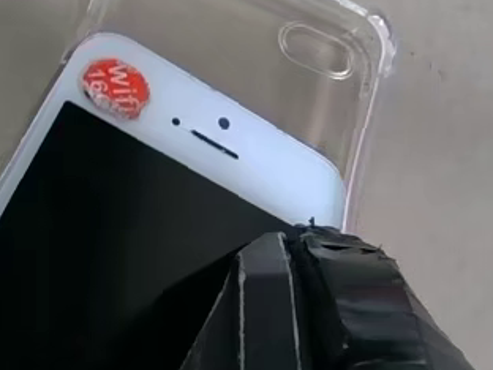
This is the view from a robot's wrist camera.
Edge to edge, how wide is the red sticker? No need to be exact. Say it as you would aloud. Answer: Twelve millimetres
